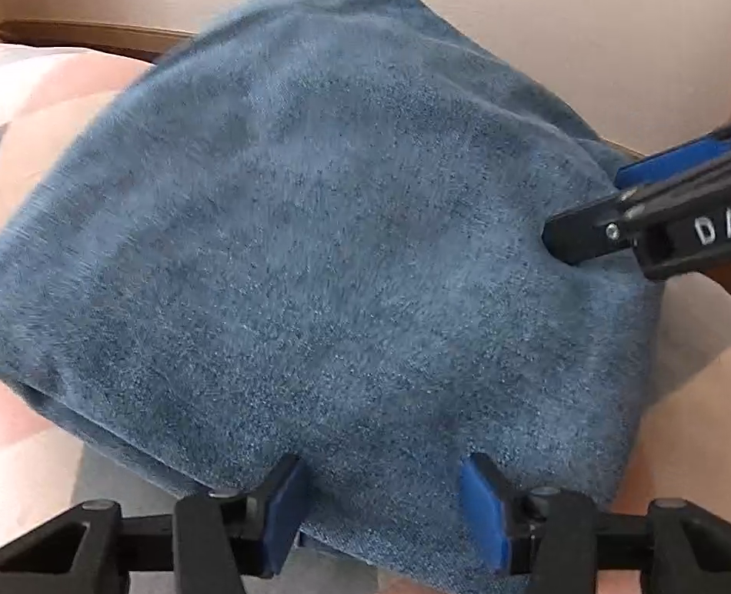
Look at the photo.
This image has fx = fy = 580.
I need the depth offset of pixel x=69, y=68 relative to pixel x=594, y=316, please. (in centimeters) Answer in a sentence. Pixel x=69, y=68 is farther by 21.3 cm.
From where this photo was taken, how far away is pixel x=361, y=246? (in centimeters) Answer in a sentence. I'd say 17.5 cm.
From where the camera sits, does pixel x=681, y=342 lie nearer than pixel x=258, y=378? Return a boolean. false
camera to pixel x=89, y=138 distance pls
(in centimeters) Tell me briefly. Depth: 18.5 cm.
